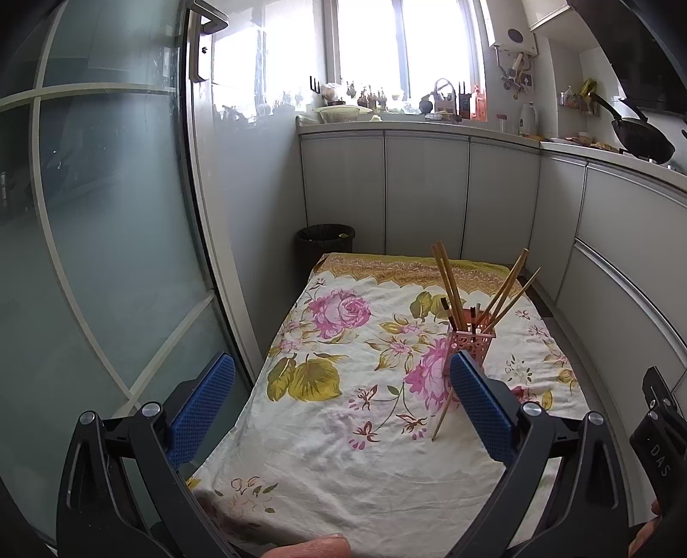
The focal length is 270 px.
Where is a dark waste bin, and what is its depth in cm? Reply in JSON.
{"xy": [311, 243], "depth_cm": 105.1}
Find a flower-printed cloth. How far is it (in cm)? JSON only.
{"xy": [327, 448], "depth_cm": 31.3}
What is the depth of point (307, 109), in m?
1.201
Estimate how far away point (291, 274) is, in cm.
114.3
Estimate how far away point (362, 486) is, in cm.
25.9
